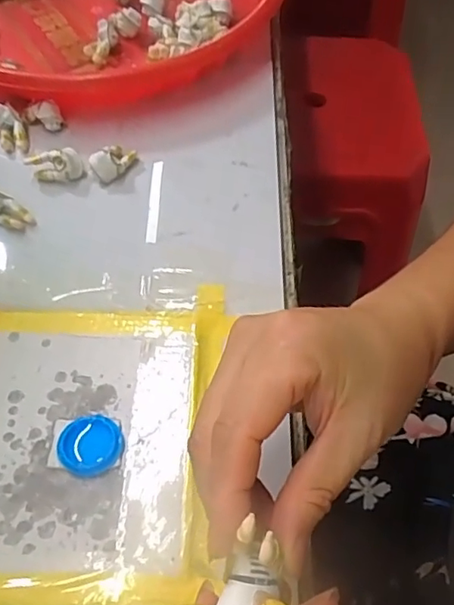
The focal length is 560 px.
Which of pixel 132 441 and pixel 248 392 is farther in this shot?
pixel 132 441

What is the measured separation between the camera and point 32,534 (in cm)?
24.2

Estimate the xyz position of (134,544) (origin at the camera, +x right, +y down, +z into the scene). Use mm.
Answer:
(-41, 107, 238)

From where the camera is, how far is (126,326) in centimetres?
30.3

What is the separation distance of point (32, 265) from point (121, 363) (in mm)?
89

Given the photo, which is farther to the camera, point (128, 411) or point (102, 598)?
point (128, 411)

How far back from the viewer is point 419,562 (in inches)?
12.50

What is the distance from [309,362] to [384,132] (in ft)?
2.261

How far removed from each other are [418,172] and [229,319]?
1.771 ft

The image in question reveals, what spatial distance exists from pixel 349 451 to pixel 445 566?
18.4 cm

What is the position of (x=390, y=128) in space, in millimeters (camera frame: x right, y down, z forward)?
(228, -237, 789)

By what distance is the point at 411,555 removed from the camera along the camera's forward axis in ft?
1.055

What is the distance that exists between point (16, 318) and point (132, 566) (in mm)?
147

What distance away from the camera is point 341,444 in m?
0.183

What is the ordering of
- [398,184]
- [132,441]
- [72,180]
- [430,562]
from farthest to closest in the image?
[398,184]
[72,180]
[430,562]
[132,441]

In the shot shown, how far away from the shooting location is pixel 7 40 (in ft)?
1.461

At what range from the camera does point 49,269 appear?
0.330 m

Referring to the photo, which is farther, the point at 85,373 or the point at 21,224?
the point at 21,224

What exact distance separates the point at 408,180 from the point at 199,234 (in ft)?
1.638

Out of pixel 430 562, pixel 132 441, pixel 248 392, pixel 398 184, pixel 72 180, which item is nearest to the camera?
pixel 248 392

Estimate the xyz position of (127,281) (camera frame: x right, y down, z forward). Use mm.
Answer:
(-56, -11, 324)

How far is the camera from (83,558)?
0.770ft

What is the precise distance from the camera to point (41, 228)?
34.8 centimetres
